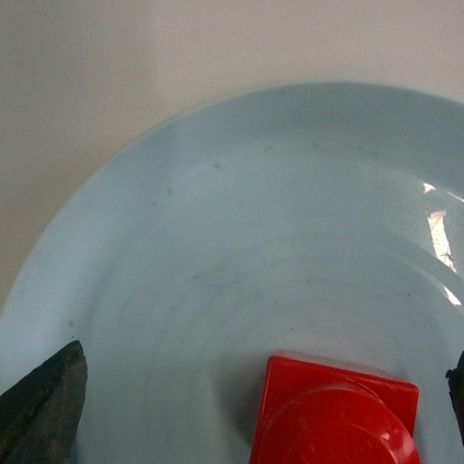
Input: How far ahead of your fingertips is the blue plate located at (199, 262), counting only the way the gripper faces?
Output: 3.7 cm.
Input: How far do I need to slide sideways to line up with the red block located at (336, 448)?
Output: Right by 1.1 cm.
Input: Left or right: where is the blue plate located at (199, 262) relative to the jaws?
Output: Left.
